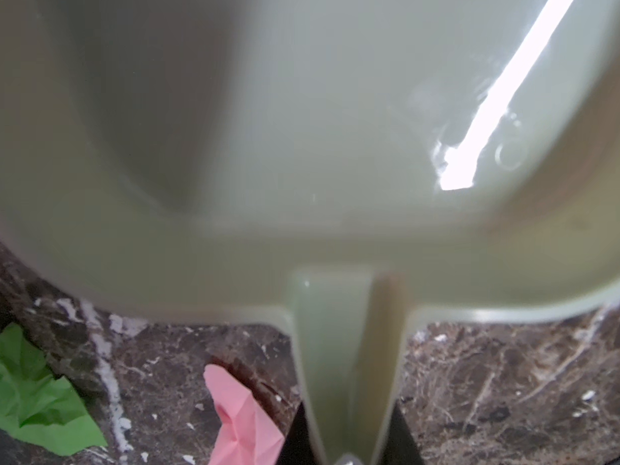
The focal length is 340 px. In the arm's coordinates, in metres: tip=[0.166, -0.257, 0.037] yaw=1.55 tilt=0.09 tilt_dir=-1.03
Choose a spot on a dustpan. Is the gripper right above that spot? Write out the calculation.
Dustpan: at (443, 94)
Where the gripper would land: (351, 337)
Error right in the picture: about 0.019 m
Error up in the picture: about 0.077 m
Picture right, in the arm's axes = (cos(yaw), sin(yaw)) = (cos(1.55), sin(1.55)) = (0.021, 1.000)
Picture up, in the arm's axes = (-sin(yaw), cos(yaw)) = (-1.000, 0.021)
Move = error right * picture right + error up * picture up = 0.019 * (0.021, 1.000) + 0.077 * (-1.000, 0.021) = (-0.077, 0.021) m
Goal = tip + move = (0.166, -0.257) + (-0.077, 0.021) = (0.089, -0.236) m
Distance to move = sqrt((-0.077)^2 + 0.021^2) = 0.080 m
Lined up (within 0.02 m)? 0.080 >= 0.02, so no
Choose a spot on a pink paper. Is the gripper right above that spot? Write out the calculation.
Pink paper: at (249, 441)
Where the gripper would land: (351, 337)
Error right in the picture: about -0.039 m
Error up in the picture: about -0.044 m
Picture right, in the arm's axes = (cos(yaw), sin(yaw)) = (cos(1.55), sin(1.55)) = (0.021, 1.000)
Picture up, in the arm's axes = (-sin(yaw), cos(yaw)) = (-1.000, 0.021)
Move = error right * picture right + error up * picture up = -0.039 * (0.021, 1.000) + (-0.044) * (-1.000, 0.021) = (0.043, -0.040) m
Goal = tip + move = (0.166, -0.257) + (0.043, -0.040) = (0.209, -0.297) m
Distance to move = sqrt(0.043^2 + (-0.040)^2) = 0.059 m
Lined up (within 0.02 m)? 0.059 >= 0.02, so no
